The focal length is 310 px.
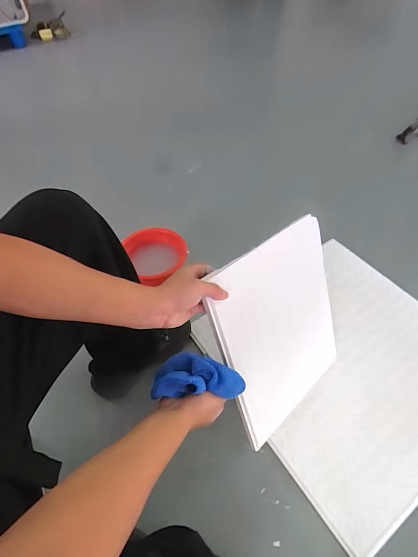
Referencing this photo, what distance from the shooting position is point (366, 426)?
2.209 ft

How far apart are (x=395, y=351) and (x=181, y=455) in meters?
0.58

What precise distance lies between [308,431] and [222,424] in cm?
19.0

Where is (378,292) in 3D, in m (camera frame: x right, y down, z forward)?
(0.485, 0.040, 0.873)

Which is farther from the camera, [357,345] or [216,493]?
[357,345]

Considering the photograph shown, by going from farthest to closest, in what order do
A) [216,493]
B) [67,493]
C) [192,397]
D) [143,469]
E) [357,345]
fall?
[357,345] > [216,493] > [192,397] > [143,469] > [67,493]

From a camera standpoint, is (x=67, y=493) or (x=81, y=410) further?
(x=81, y=410)

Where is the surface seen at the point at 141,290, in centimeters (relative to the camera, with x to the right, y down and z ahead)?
(-9.0, 1.5, 40.6)

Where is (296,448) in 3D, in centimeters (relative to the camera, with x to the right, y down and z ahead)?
(18.7, 36.7, 65.8)

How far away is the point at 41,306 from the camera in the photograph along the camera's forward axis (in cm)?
36.5

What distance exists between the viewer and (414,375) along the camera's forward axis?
737 mm

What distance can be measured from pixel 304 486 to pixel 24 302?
623mm

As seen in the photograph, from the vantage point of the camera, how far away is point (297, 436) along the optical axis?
670 millimetres

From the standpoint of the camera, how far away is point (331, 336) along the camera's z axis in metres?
0.71

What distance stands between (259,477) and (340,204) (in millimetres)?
1742

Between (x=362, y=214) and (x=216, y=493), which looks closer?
(x=216, y=493)

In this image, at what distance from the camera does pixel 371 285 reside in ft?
2.90

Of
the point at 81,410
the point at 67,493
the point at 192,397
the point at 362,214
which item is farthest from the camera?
the point at 362,214

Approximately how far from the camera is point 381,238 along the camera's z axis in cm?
207.7

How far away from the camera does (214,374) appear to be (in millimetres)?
465

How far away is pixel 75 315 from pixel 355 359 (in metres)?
0.68

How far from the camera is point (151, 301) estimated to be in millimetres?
406
